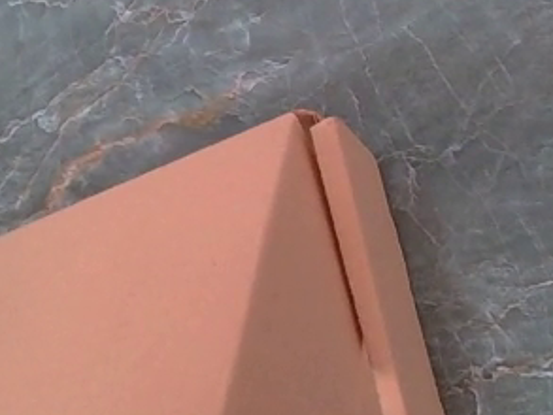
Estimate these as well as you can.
Q: Camera distance of the spot at pixel (83, 217)?
A: 19.2 centimeters
Q: In this picture, how far from the camera is the spot at pixel (416, 353)?
A: 17.6 centimeters
Q: So how far away from us is the spot at pixel (504, 112) in this picture?
A: 19.6 centimeters
